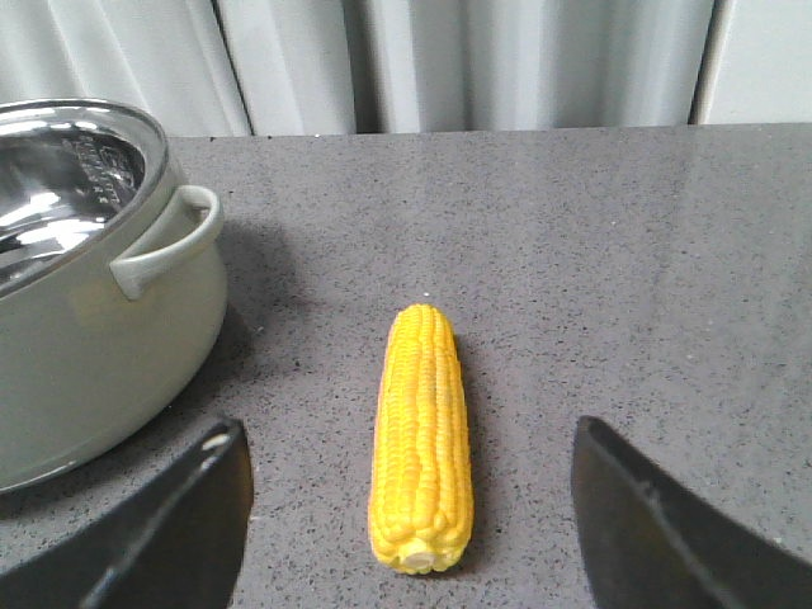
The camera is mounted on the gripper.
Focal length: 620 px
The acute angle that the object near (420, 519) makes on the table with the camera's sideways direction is 87°.
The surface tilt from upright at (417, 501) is 84°.
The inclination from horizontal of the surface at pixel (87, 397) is 89°.
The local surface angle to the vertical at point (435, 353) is 65°.
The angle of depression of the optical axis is 42°.
